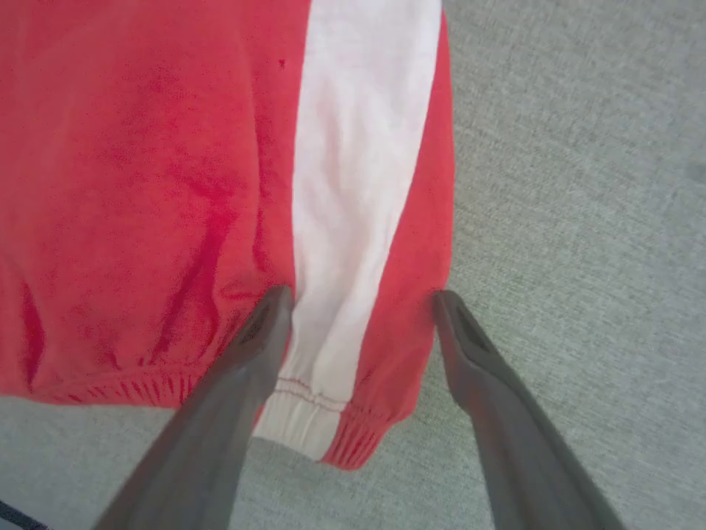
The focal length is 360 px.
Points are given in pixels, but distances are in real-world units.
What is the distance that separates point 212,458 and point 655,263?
0.13 m

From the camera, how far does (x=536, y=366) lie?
112mm

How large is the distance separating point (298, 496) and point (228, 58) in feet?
0.45

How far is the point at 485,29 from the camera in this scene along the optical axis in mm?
107

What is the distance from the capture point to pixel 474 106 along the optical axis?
0.11m

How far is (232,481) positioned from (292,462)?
59 mm

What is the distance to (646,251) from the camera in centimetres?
10.8

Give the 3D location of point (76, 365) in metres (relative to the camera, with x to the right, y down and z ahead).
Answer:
(-0.085, 0.031, 0.109)

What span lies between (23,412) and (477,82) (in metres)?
0.19

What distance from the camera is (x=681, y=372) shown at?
0.11m

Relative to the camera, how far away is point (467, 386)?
8.0 cm

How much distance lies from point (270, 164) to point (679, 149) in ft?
0.40

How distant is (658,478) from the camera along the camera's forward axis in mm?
114

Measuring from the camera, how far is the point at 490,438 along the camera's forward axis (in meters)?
0.07

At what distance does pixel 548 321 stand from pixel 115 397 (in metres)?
0.14

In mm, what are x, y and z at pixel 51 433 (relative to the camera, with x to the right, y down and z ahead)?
(-106, 60, 123)

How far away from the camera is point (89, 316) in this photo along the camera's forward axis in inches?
4.16

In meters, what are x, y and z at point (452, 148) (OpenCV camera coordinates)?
(0.030, -0.034, 0.107)
